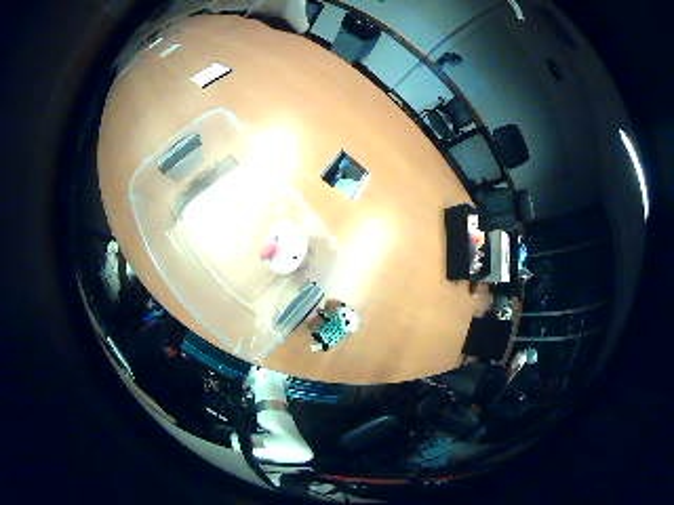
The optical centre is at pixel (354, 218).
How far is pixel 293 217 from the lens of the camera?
1.177ft

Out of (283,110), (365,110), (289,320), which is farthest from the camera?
(365,110)

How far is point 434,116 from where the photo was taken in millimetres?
1817

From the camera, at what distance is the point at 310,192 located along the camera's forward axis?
1.618 feet

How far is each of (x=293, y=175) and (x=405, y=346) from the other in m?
0.804

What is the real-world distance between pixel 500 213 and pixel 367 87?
2.223 meters

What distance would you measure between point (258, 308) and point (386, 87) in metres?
3.054

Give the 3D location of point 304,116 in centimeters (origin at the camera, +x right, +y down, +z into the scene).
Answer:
(-20.1, -38.2, 53.9)

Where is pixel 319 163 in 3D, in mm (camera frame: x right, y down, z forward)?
(-128, -179, 529)

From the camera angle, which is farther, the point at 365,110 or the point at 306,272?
the point at 365,110

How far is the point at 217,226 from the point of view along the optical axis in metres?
0.334

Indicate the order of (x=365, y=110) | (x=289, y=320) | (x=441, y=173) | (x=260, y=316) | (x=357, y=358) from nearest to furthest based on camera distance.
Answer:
(x=289, y=320), (x=260, y=316), (x=357, y=358), (x=365, y=110), (x=441, y=173)

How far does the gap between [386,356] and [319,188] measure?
0.696 m

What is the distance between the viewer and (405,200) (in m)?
0.695

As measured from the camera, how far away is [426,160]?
86.9 cm

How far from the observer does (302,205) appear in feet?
0.991

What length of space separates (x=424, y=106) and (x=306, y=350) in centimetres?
301.4

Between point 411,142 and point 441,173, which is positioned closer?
point 411,142

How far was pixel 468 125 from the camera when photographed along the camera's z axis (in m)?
1.779

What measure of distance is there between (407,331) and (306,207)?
649 millimetres

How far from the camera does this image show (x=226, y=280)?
316 millimetres

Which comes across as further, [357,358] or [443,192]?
[443,192]

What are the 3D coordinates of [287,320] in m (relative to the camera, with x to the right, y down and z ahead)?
(-0.126, 0.196, 0.241)
